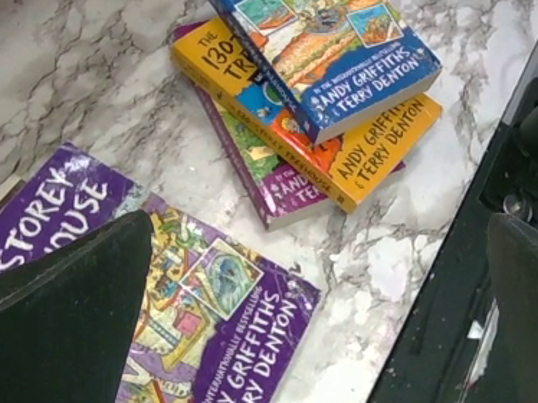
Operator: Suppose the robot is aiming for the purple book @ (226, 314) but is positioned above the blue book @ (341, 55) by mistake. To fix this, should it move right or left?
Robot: left
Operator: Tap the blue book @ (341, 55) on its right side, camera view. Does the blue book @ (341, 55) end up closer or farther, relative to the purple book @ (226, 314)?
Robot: closer
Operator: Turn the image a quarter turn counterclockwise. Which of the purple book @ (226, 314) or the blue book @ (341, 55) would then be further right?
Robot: the purple book
